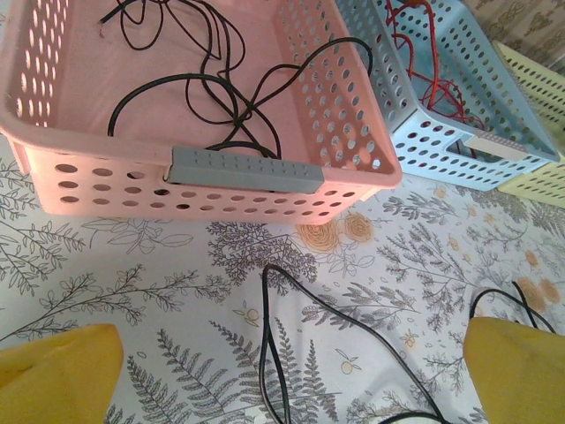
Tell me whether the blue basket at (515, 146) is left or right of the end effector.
right
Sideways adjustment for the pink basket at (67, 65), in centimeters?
left 15.7 centimeters
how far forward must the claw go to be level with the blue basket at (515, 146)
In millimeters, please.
247 millimeters
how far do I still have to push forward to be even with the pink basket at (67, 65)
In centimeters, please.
19.2 centimeters
